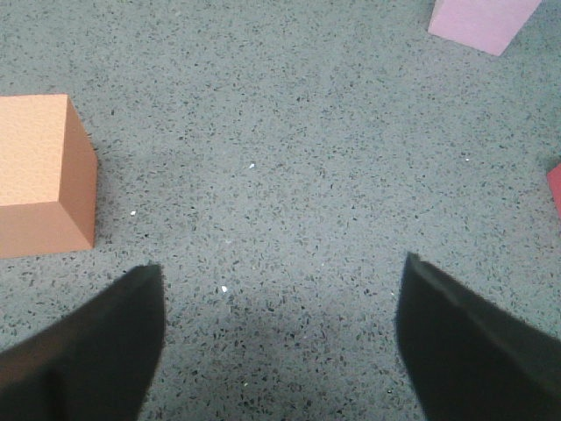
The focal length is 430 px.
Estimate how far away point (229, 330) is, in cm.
22.9
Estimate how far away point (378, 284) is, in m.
0.252
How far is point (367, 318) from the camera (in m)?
0.241
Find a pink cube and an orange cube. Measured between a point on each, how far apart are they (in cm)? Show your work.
Pink cube: at (486, 25), depth ≈ 33.9 cm
Orange cube: at (47, 155), depth ≈ 19.8 cm
Offset in the image plane ≈ 29.0 cm
Depth offset = 33.9 − 19.8 = 14.1 cm
Straight-line distance = √(offset in the image plane² + depth offset²) = √(29.0² + 14.1²) = 32.2 cm
